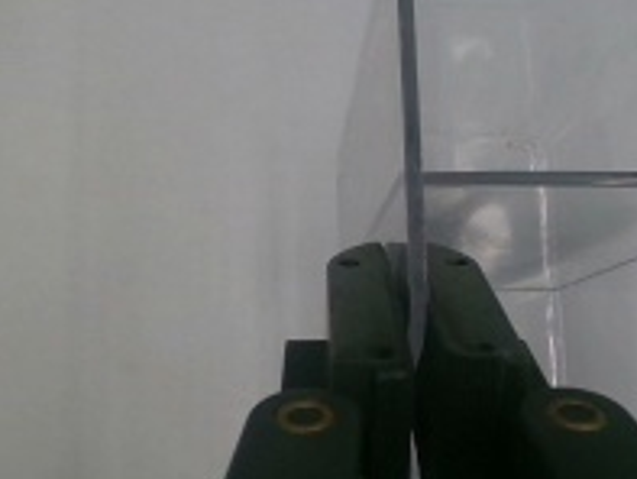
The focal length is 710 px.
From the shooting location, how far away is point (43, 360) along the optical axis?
20.1 cm

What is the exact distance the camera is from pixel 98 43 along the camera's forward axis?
0.230 meters

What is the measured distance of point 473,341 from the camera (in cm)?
7.6

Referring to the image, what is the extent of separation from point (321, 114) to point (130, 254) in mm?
78

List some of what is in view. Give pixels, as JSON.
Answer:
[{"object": "box", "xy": [622, 192]}]

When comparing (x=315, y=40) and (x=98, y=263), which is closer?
(x=98, y=263)

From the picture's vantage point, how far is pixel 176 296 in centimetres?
21.3

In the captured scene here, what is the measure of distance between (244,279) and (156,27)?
9.0cm

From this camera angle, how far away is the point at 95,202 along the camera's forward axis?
216mm

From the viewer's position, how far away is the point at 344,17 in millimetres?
250

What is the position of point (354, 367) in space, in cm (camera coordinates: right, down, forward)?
(0.4, 1.4, 7.4)

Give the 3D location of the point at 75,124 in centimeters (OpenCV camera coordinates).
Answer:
(-7.6, -3.6, 22.2)

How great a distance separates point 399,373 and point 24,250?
6.51 inches

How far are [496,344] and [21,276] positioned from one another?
0.168 metres

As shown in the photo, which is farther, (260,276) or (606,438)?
(260,276)

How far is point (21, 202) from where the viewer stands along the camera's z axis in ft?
0.695

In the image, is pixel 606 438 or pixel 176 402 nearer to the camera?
pixel 606 438

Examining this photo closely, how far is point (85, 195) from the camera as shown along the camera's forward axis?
21.6 centimetres
